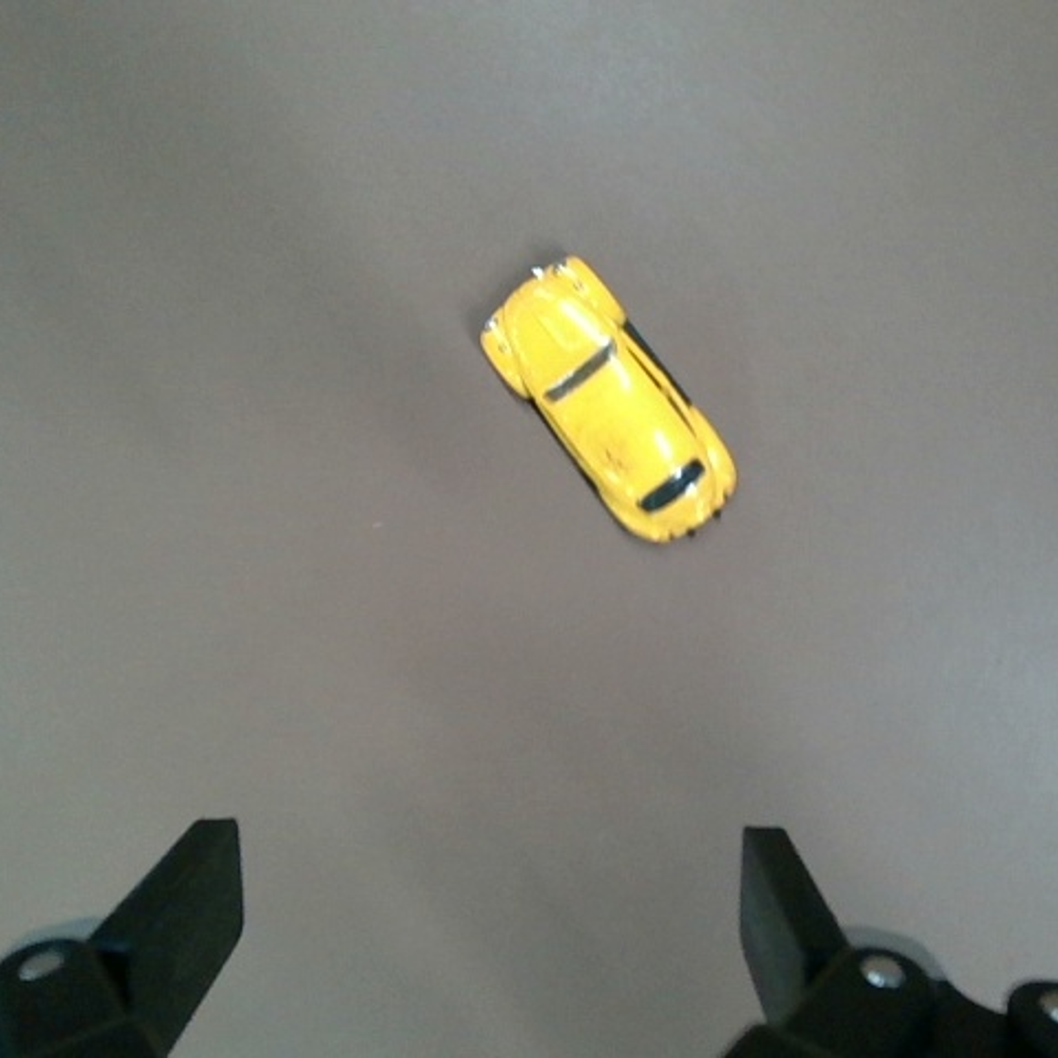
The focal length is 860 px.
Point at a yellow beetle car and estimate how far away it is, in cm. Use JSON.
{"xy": [560, 342], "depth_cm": 28.6}
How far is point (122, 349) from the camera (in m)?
0.327
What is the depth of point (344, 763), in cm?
35.5
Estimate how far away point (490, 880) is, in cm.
36.0
